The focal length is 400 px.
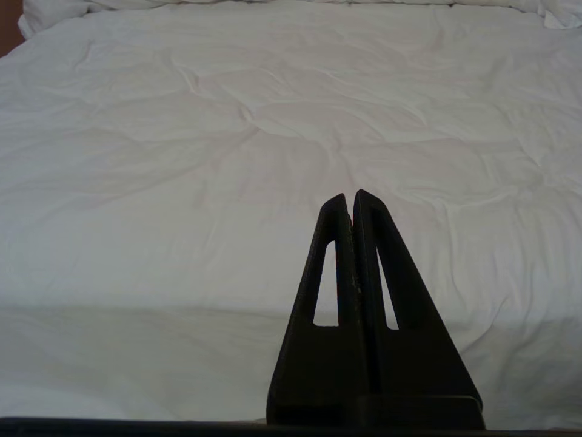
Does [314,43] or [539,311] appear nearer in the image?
[539,311]

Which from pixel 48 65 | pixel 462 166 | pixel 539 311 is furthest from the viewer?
pixel 48 65

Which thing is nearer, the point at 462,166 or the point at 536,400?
the point at 536,400

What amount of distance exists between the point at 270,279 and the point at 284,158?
22.0 cm

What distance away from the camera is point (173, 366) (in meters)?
0.509

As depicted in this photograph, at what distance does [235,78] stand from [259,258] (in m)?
0.500

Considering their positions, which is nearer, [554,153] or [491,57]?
[554,153]

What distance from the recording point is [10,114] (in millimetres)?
740

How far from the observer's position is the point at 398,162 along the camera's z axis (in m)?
0.569

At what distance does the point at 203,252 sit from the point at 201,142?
0.763 feet

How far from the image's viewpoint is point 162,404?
1.826 ft

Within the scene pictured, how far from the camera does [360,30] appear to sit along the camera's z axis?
1.012 metres

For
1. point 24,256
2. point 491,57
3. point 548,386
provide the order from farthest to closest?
point 491,57 → point 24,256 → point 548,386

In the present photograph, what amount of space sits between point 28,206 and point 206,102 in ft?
1.129

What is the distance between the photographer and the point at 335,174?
558 mm

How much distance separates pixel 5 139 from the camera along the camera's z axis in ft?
2.206

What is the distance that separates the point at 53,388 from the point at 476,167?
27.12 inches

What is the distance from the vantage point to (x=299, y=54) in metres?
0.905

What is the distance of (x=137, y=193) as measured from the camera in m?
0.550

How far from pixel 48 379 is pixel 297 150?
48.5 cm

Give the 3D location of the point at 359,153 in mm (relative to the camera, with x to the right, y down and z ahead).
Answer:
(104, -100, 594)

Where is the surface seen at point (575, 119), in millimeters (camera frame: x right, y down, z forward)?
(478, -166, 625)

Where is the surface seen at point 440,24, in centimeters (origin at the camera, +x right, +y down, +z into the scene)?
(39.3, -51.0, 100.7)
